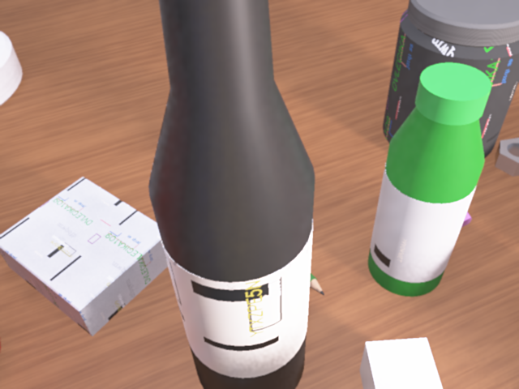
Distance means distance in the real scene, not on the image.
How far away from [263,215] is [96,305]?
6.45 inches

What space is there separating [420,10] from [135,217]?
0.725ft

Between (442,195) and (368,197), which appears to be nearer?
(442,195)

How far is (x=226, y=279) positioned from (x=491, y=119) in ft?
0.83

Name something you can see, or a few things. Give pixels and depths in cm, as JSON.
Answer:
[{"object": "bottle", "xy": [429, 180], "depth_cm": 24.2}]

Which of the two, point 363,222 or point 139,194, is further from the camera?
point 139,194

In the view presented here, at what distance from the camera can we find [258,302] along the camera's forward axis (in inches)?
7.59

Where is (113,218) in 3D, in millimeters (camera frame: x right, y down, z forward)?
(-91, 15, 323)

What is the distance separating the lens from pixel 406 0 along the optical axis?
1.904 ft

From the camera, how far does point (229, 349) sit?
21.7 centimetres

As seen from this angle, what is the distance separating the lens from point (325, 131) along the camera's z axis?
42.1 centimetres

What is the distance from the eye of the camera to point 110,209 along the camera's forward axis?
1.079 ft

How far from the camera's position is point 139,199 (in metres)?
0.37

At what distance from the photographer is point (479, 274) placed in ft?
1.04

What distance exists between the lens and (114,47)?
530 millimetres

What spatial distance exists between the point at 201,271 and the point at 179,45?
0.261ft

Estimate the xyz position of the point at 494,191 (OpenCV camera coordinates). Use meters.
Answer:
(0.167, -0.002, 0.367)

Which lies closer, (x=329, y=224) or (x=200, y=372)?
(x=200, y=372)
